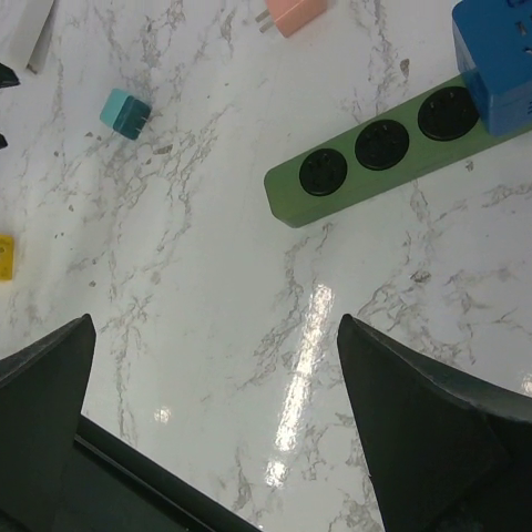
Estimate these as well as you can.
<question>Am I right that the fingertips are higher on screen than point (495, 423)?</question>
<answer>yes</answer>
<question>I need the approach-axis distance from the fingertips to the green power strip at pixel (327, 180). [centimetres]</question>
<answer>~17.6 centimetres</answer>
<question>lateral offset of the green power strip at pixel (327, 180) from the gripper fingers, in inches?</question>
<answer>right by 3.2 inches</answer>
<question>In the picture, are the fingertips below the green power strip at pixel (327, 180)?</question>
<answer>yes</answer>
